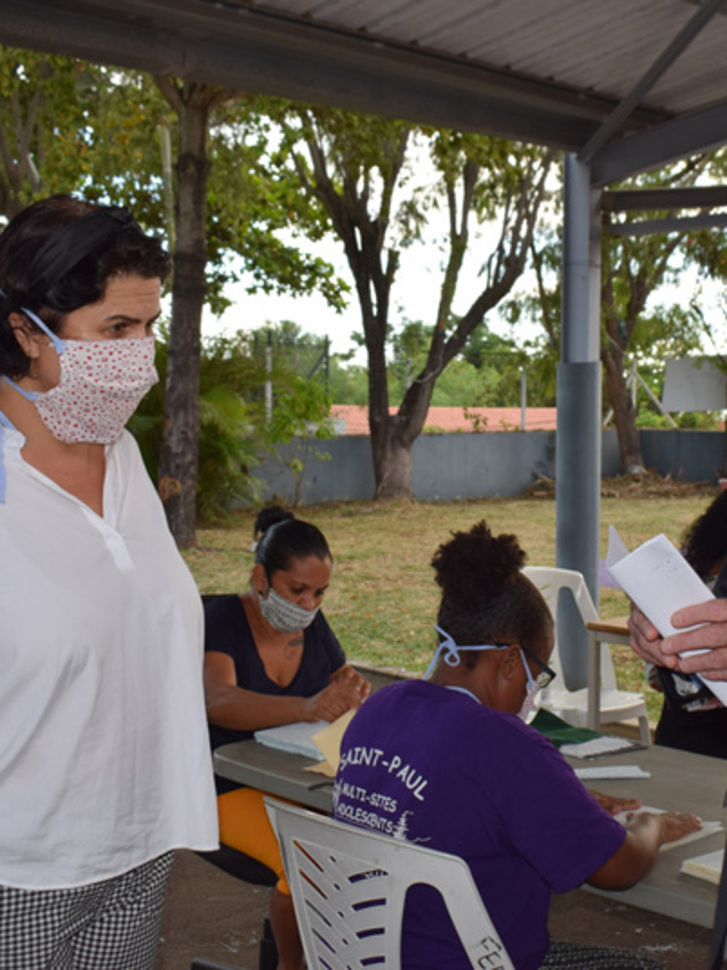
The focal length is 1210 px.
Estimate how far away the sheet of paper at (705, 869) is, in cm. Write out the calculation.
Edges: (681, 867), (723, 866)
True size ≈ 8.5 cm
Size in the image = √((723 − 681)² + (867 − 866)²) = 42 px
Distance from the camera = focal length × true size ÷ size in the image = 1210 × 8.5 ÷ 42 = 244.9 cm
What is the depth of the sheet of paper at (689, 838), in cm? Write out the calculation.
Edges: (620, 812), (720, 833)
True size ≈ 23.1 cm
Size in the image = √((720 − 620)² + (833 − 812)²) = 102 px
Distance from the camera = focal length × true size ÷ size in the image = 1210 × 23.1 ÷ 102 = 274.0 cm
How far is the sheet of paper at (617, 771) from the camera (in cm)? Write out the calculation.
Edges: (574, 773), (649, 772)
True size ≈ 20.2 cm
Size in the image = √((649 − 574)² + (773 − 772)²) = 75 px
Distance from the camera = focal length × true size ÷ size in the image = 1210 × 20.2 ÷ 75 = 325.9 cm
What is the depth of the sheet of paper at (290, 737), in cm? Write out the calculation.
Edges: (254, 735), (319, 751)
True size ≈ 20.0 cm
Size in the image = √((319 − 254)² + (751 − 735)²) = 67 px
Distance from the camera = focal length × true size ÷ size in the image = 1210 × 20.0 ÷ 67 = 361.2 cm
